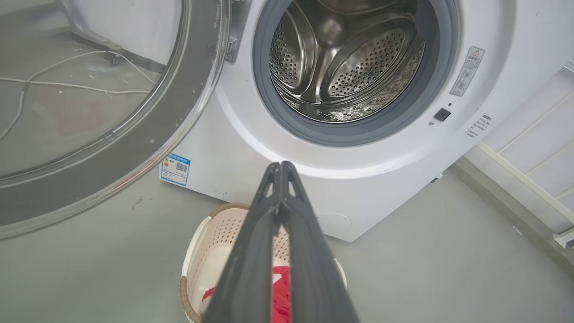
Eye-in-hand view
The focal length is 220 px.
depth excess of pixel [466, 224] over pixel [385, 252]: 32.2 centimeters
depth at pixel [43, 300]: 37.1 centimeters
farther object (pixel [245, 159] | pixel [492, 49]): Pixel [245, 159]
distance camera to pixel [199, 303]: 42.9 centimeters
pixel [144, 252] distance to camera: 49.3 centimeters
